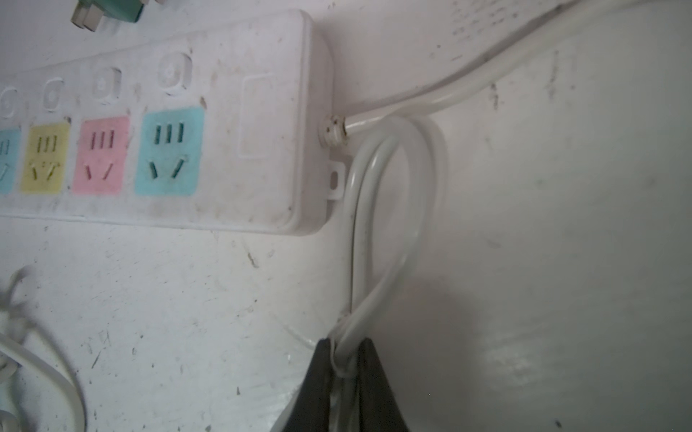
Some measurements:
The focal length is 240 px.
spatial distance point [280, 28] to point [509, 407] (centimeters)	15.3
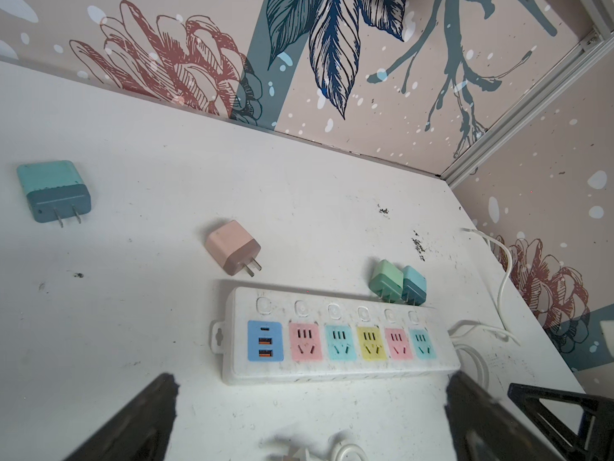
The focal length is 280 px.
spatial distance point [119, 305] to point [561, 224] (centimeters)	81.4
